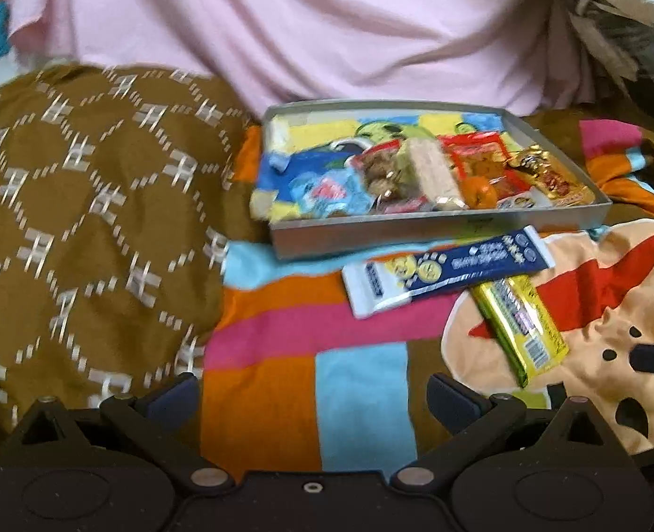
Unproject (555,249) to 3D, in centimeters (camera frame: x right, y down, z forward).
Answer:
(21.6, -2.0, 28.3)

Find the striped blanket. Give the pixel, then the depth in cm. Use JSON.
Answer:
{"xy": [309, 343], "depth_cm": 22.7}

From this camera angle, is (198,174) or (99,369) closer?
(99,369)

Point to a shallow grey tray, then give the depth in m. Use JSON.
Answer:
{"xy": [427, 233], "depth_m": 0.274}

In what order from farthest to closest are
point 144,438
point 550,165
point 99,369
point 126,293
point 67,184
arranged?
point 550,165 > point 67,184 > point 126,293 > point 99,369 > point 144,438

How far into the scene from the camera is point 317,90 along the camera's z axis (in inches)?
16.92

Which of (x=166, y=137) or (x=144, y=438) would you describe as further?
(x=166, y=137)

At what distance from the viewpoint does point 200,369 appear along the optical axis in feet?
0.70

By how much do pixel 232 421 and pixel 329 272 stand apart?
137 mm

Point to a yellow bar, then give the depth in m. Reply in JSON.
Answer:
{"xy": [519, 329], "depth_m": 0.237}

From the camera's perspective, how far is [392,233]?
27.0 centimetres

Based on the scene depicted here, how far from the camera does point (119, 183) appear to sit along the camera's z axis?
242mm

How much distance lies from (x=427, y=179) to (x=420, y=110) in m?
0.21

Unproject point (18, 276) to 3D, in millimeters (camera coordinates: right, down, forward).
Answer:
(-222, 3, 182)

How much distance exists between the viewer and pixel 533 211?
267 millimetres

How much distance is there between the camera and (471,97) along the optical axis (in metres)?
0.46

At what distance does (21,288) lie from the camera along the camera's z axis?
0.591ft

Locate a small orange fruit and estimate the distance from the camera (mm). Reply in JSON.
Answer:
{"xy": [479, 190], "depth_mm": 278}

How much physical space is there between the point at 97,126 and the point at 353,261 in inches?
10.47

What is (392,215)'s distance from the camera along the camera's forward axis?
0.853 feet

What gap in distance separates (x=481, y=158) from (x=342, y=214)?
0.19 metres

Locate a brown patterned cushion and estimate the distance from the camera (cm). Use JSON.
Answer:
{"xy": [65, 211], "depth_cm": 22.3}
